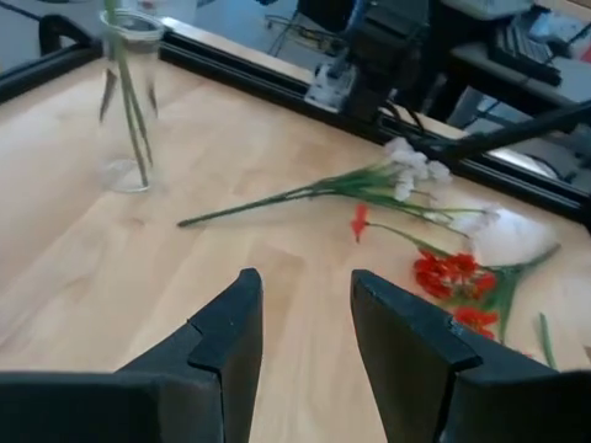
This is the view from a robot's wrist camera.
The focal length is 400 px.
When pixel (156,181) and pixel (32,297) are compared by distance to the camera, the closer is pixel (32,297).
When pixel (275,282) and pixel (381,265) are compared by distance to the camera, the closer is pixel (275,282).
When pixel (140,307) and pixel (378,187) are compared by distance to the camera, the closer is pixel (140,307).
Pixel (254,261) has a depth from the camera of 0.344 metres.
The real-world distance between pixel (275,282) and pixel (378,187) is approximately 0.199 metres.
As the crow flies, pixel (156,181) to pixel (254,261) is 0.129 metres.
